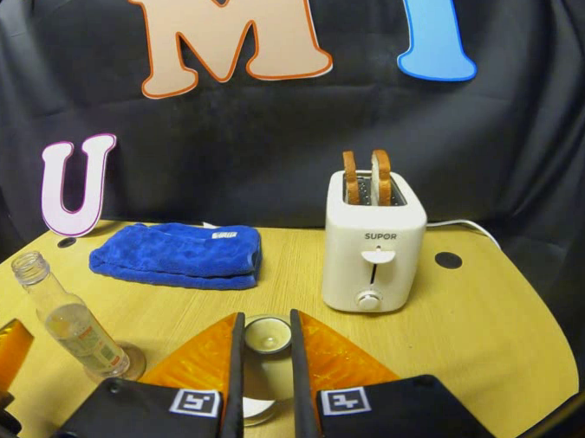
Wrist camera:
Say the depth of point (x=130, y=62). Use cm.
Around 42.6cm.
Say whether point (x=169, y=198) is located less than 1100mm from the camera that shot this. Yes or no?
yes
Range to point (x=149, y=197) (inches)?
Maybe 24.5in.
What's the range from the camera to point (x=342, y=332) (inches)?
Depth: 13.3in.
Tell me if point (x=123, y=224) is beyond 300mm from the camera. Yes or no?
yes
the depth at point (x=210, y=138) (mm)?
529mm or so.
